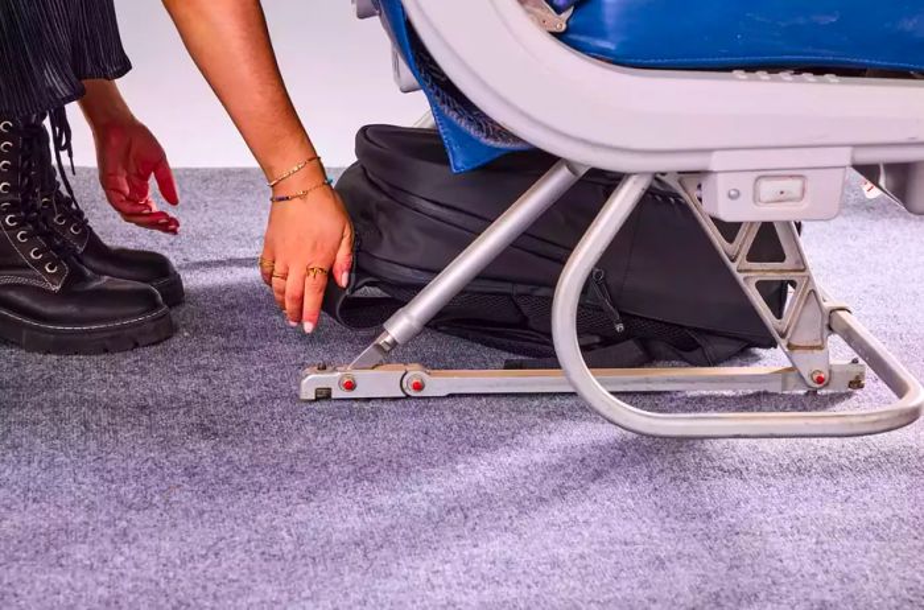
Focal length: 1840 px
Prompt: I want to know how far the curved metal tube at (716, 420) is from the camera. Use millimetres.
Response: approximately 1486 mm

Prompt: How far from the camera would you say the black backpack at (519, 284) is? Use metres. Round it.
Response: approximately 1.74 m

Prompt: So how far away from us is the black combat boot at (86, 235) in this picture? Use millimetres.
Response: approximately 1899 mm

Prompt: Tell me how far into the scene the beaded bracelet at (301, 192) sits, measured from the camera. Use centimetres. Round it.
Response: approximately 161 cm

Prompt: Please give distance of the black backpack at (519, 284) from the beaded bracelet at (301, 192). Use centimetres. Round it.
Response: approximately 25 cm

